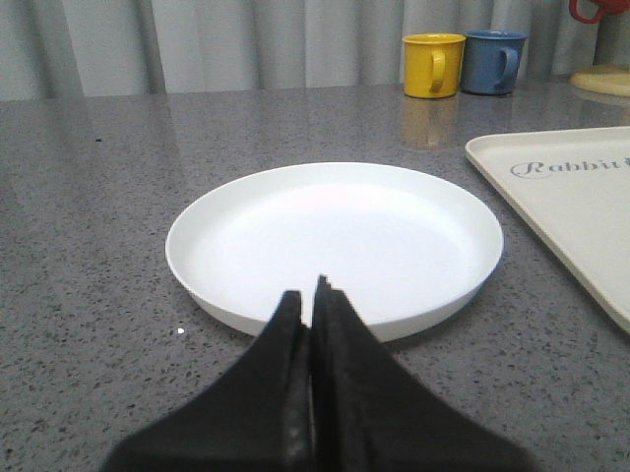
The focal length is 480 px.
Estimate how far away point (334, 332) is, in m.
0.094
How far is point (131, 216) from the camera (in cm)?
33.8
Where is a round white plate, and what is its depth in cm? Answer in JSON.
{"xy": [335, 241], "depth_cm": 29.2}
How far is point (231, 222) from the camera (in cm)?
31.1
